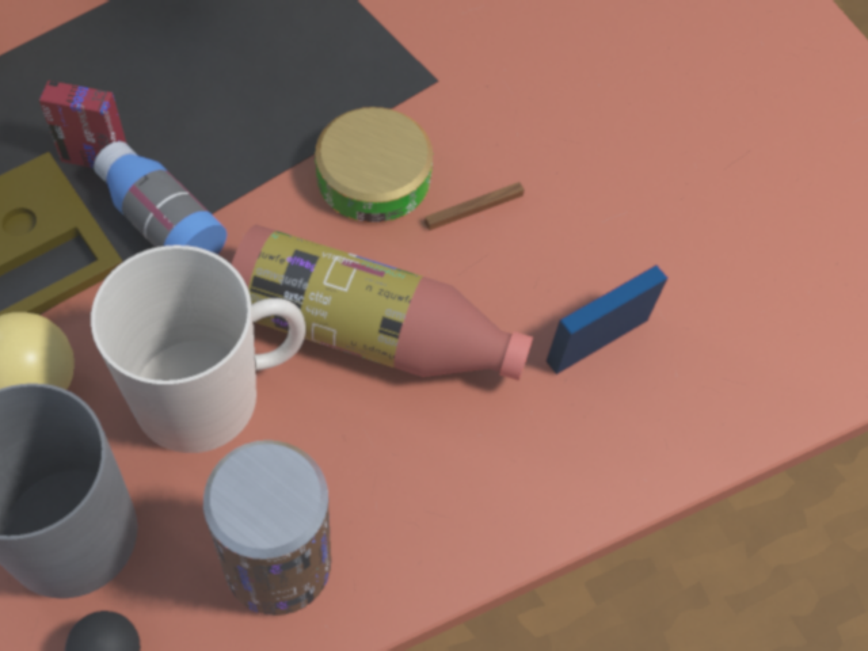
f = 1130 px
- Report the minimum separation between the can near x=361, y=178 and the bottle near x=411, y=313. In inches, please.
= 2.0
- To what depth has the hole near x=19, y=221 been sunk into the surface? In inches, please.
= 0.3
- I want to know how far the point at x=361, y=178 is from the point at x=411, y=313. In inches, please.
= 5.2
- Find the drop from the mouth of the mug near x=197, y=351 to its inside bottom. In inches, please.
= 4.3
